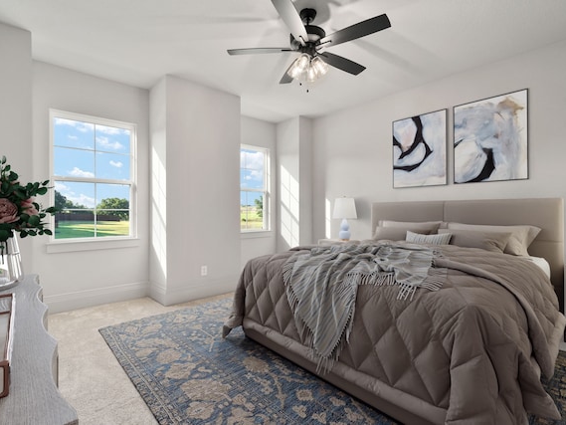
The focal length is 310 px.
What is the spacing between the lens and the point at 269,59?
10.9 ft

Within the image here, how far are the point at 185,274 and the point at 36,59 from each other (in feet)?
9.21

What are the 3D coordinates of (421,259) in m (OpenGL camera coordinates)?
(0.90, -0.30, -2.04)

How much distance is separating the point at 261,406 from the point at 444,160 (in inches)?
133

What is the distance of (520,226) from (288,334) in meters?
2.52

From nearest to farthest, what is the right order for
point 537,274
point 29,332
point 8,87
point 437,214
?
point 29,332 → point 537,274 → point 8,87 → point 437,214

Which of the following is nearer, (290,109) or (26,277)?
(26,277)

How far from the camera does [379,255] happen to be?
2.28 meters

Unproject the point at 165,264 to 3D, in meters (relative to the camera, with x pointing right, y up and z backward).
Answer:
(-1.39, -0.61, -3.73)

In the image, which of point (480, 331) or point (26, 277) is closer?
point (480, 331)

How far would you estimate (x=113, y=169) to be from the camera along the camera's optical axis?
3889 mm

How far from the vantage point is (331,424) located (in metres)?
1.58

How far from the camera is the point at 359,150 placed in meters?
4.72

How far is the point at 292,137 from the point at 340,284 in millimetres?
3907

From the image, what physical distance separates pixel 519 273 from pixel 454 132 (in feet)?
7.21

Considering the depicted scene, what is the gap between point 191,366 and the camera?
2.17m

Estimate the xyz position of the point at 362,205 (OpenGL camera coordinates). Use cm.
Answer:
(119, 10, -468)

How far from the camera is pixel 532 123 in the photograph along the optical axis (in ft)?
10.5

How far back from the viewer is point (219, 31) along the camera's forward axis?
9.32 feet

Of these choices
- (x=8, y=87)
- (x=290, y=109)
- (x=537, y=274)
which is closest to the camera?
(x=537, y=274)

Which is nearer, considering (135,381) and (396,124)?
(135,381)

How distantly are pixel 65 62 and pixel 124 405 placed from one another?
3450 mm

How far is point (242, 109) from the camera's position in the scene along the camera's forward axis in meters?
4.98
